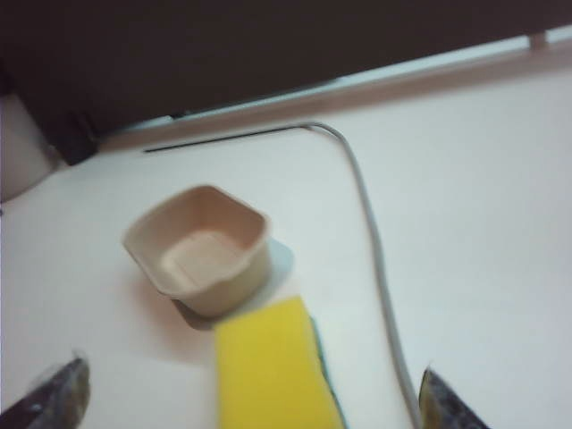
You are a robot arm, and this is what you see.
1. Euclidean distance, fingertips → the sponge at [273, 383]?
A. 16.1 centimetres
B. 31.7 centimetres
A
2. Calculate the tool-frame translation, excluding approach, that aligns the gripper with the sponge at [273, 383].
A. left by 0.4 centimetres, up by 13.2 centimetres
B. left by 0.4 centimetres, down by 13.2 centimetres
B
